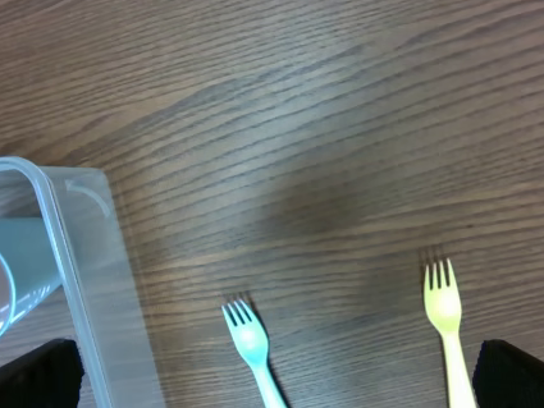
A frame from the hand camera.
1. Which lies at the greater depth: point column 28, row 166 or point column 135, row 282?
[A] point column 28, row 166
[B] point column 135, row 282
B
2. Taking depth into account, what's the distance between point column 135, row 282 and point column 337, row 196?
[A] 7 inches
[B] 11 inches
[C] 4 inches
A
3. How far back from the lens is point column 209, row 296?
[A] 5 inches
[B] 13 inches
[C] 8 inches
B
4. Find the distance between point column 150, row 356 and the camera.
[A] 20 inches
[B] 13 inches
[C] 8 inches
[D] 31 inches
B
5. Let me know the depth of point column 124, row 14.
[A] 24 inches
[B] 50 inches
[C] 105 inches
[D] 12 inches
D
6. Kindly provide the distance between point column 402, row 308 and point column 209, row 296.
[A] 6 inches
[B] 2 inches
[C] 1 inch
[D] 3 inches
A
7. Give me the range from the camera to point column 402, row 308.
[A] 12 inches
[B] 7 inches
A
